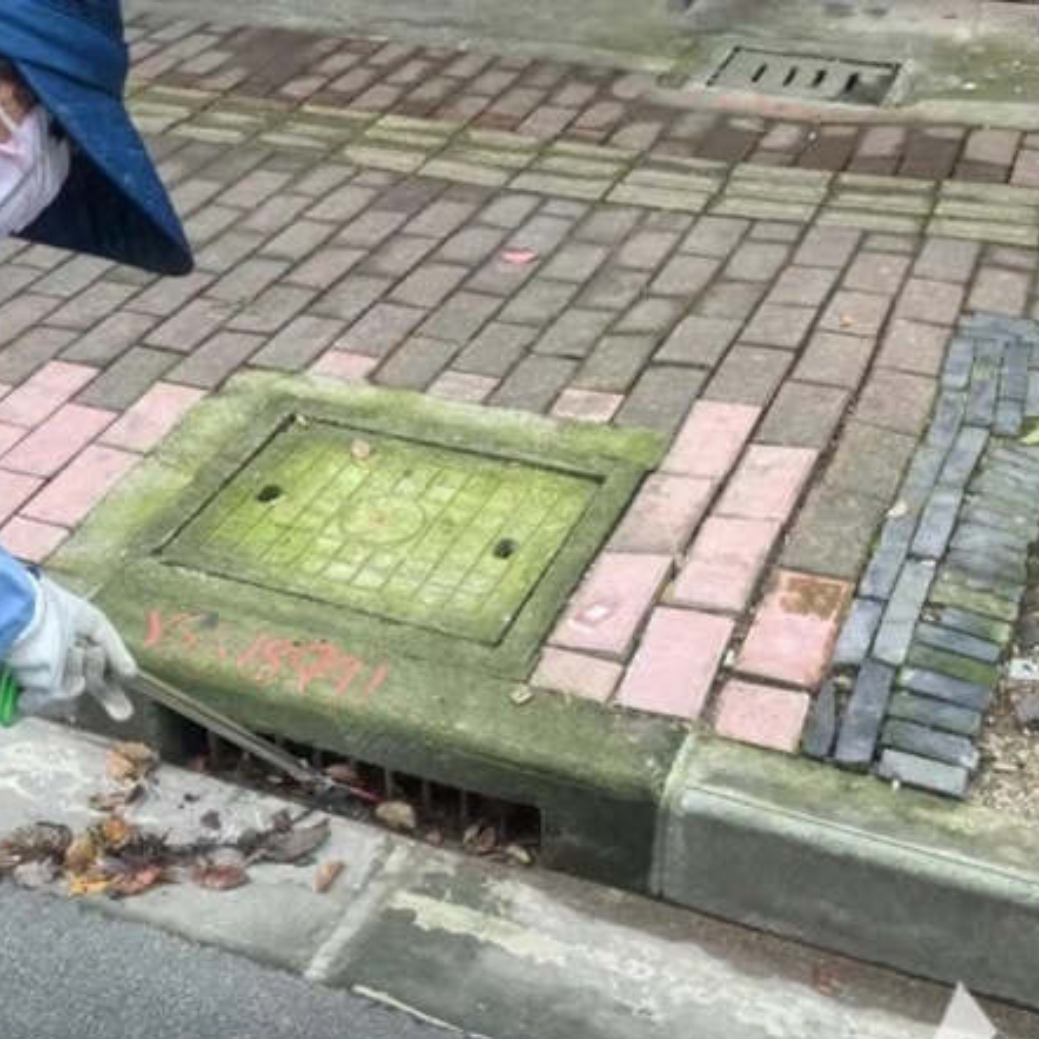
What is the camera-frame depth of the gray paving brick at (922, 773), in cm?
263.9
